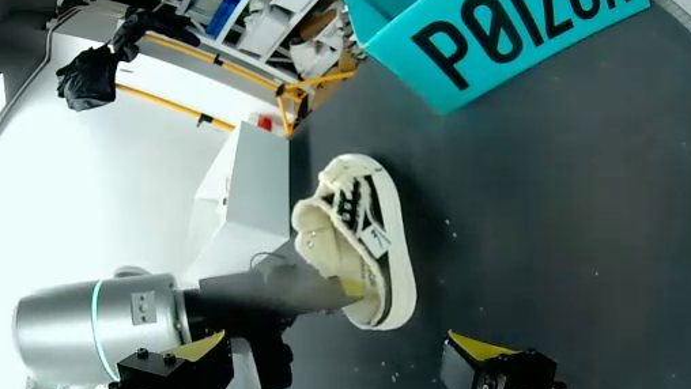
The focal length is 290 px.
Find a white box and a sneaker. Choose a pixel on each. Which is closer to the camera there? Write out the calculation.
White box: at (270, 25), depth ≈ 163.5 cm
Sneaker: at (347, 225), depth ≈ 30.7 cm
Comparison: 30.7 < 163.5
Closer: sneaker
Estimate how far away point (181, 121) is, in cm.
180.3
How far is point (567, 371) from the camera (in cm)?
16.9
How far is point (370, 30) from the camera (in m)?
0.30
